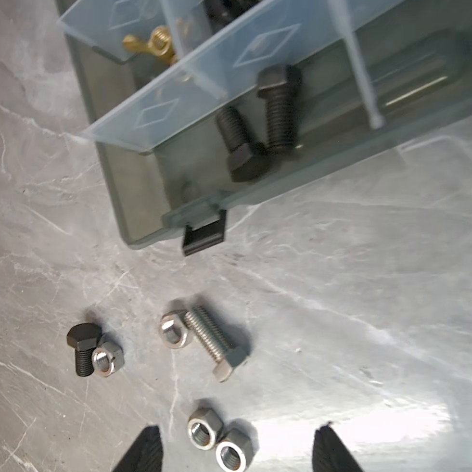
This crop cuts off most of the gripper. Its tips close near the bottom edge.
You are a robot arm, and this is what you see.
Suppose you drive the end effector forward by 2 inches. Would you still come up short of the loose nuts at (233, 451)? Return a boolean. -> True
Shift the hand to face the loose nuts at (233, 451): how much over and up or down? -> 0.2 inches left, 5.1 inches down
